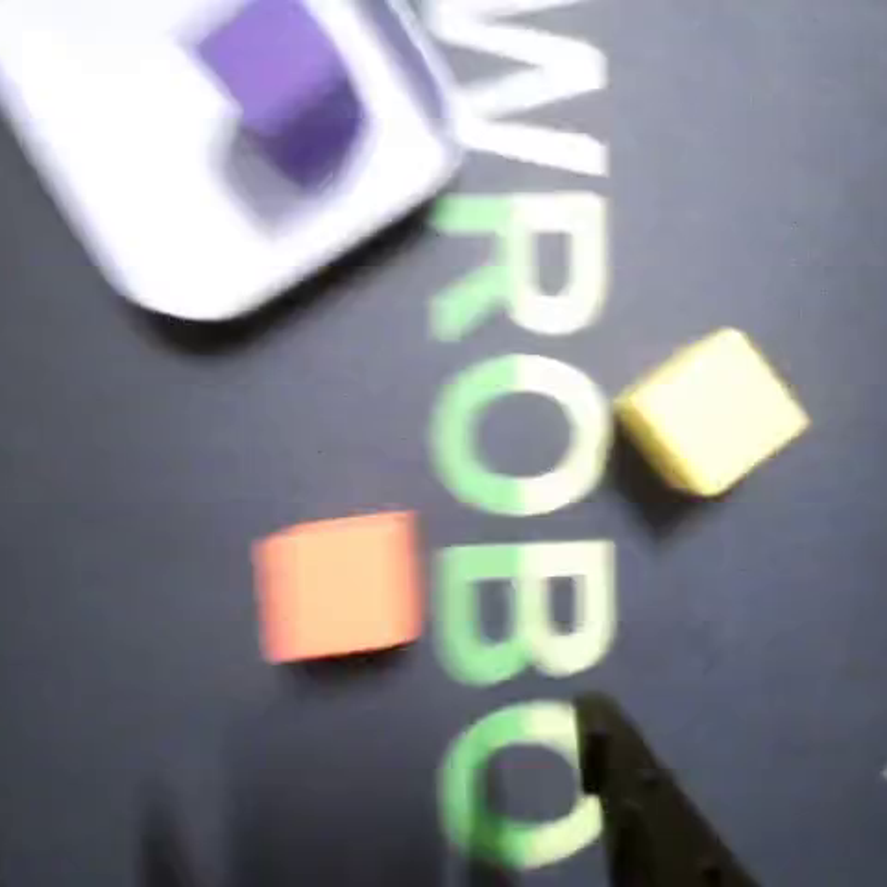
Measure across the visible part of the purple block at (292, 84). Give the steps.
Real span ≈ 2.4 cm
Edge pixels: (242, 120), (339, 52)
Span in pixels = √((339 − 242)² + (120 − 52)²) = 118 px
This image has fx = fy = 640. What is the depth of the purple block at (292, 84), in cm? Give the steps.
Distance = focal length × real span / span in pixels = 640 × 2.4 / 118 = 13.0 cm
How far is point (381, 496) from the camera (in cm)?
15.5
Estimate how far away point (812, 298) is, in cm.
16.3
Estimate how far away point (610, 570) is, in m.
0.159
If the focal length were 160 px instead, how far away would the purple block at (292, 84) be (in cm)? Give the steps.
Distance = focal length × real span / span in pixels = 160 × 2.4 / 118 = 3.3 cm
